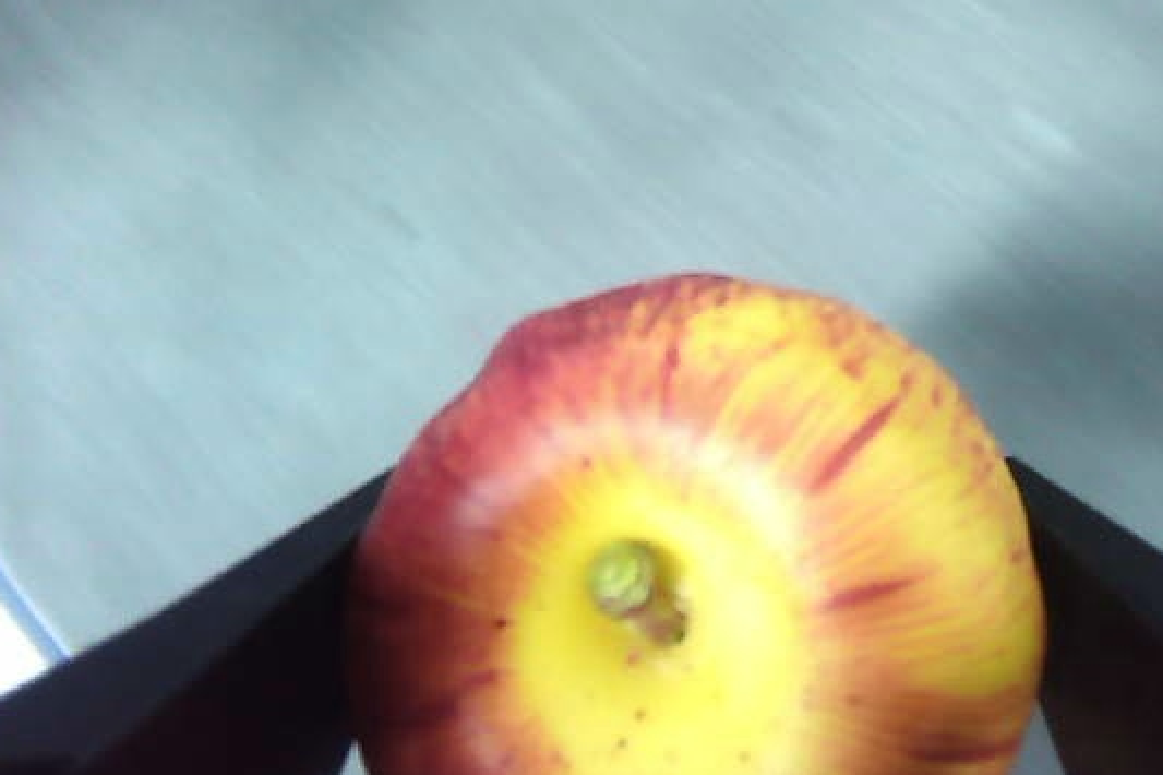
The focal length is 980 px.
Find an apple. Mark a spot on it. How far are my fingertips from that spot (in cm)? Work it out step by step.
Where the fingertips would meet: pixel (706, 495), depth ≈ 12.3 cm
Apple: pixel (699, 540), depth ≈ 8.3 cm
Forward = object depth − fingertip depth = 8.3 − 12.3 = -4.0 cm
Right of the fingertips ≈ -0.1 cm
Down from the fingertips ≈ -0.6 cm
Distance = √(forward² + right² + down²) = √((-4.0)² + (-0.1)² + (-0.6)²) = 4.0 cm
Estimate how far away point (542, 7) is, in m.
0.301
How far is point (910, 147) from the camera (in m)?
0.279
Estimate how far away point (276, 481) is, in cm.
28.3
